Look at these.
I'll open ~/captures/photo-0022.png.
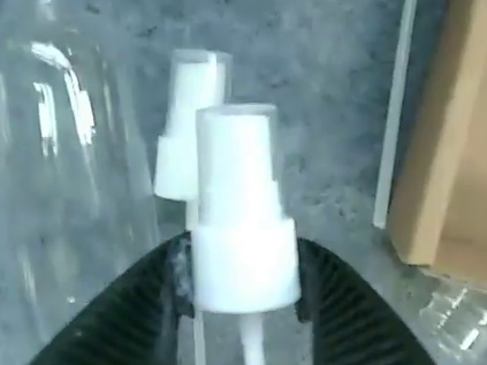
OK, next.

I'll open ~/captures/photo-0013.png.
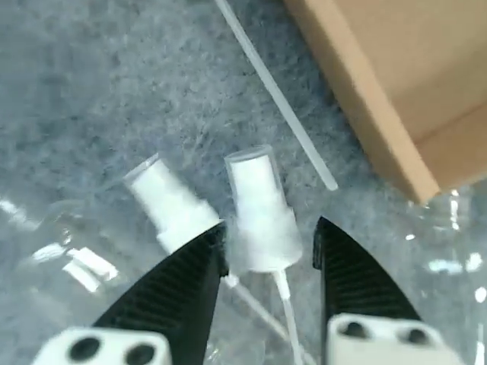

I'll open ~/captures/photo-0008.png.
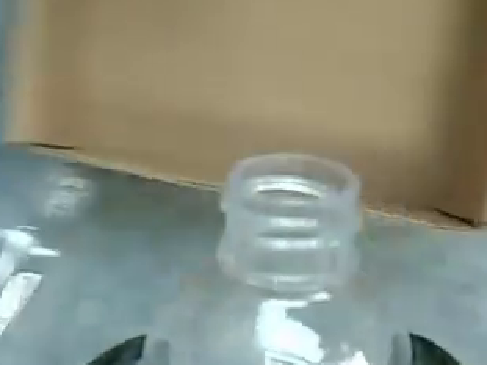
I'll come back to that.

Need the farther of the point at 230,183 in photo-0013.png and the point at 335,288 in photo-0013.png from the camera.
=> point at 230,183 in photo-0013.png
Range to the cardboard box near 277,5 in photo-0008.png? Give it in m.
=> 0.251
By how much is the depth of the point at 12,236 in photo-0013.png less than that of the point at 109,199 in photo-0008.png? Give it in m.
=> 0.113
